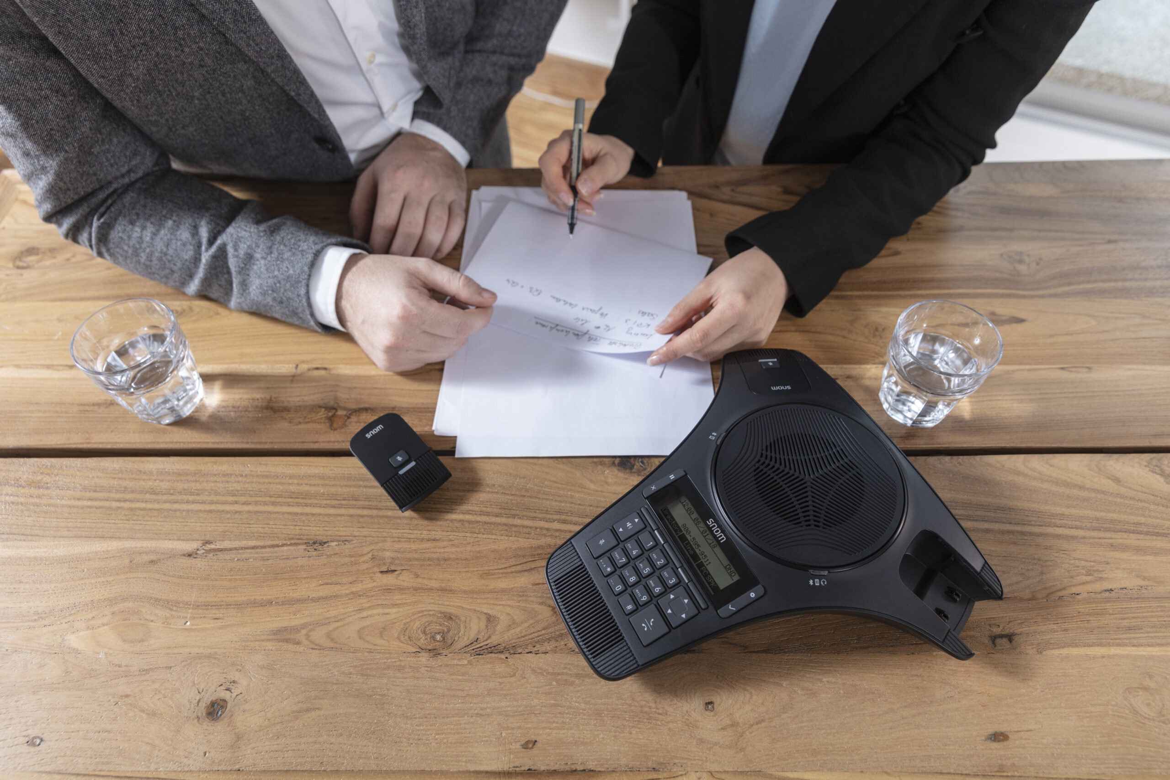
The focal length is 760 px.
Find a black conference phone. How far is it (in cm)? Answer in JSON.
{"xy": [767, 529], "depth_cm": 48.4}
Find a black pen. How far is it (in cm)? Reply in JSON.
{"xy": [576, 159], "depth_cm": 65.0}
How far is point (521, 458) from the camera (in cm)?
55.3
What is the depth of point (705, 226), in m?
0.69
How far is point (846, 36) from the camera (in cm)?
66.1
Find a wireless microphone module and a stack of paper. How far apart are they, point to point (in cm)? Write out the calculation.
Wireless microphone module: at (399, 460), depth ≈ 53.8 cm
Stack of paper: at (575, 330), depth ≈ 61.7 cm
Offset in the image plane ≈ 15.8 cm
Depth offset = 61.7 - 53.8 = 7.9 cm
Straight-line distance = √(offset in the image plane² + depth offset²) = √(15.8² + 7.9²) = 17.7 cm
